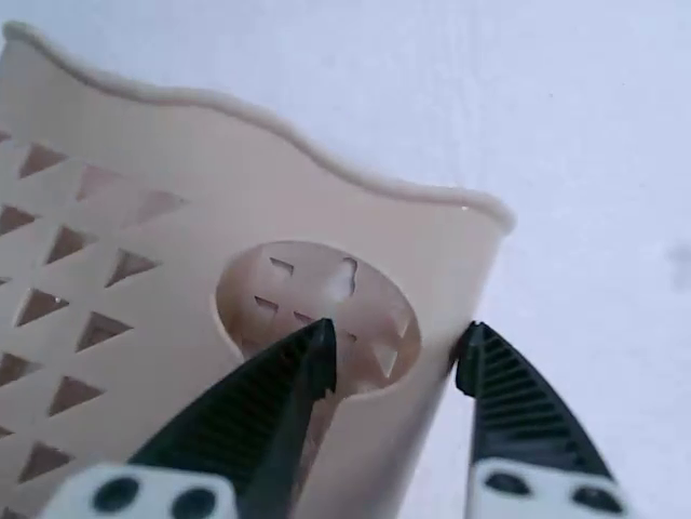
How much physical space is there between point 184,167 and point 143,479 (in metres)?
0.112

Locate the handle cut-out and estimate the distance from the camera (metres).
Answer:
(323,287), 0.160 metres

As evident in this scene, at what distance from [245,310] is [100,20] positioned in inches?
5.69

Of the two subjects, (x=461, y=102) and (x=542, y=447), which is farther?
(x=461, y=102)

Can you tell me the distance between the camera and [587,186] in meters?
0.199

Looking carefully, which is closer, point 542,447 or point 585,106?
point 542,447

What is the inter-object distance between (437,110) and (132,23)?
133 mm

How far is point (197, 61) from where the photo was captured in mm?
203

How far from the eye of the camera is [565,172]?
199 millimetres

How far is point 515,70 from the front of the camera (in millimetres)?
204

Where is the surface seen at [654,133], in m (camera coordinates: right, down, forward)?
(0.124, -0.052, 0.202)

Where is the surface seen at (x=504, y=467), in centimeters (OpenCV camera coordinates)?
(2.3, 3.2, 7.6)

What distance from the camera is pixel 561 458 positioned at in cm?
7.8

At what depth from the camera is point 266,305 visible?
159mm

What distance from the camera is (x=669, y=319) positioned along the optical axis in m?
0.193

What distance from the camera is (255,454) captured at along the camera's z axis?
3.29 inches

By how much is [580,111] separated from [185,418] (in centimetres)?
19.1
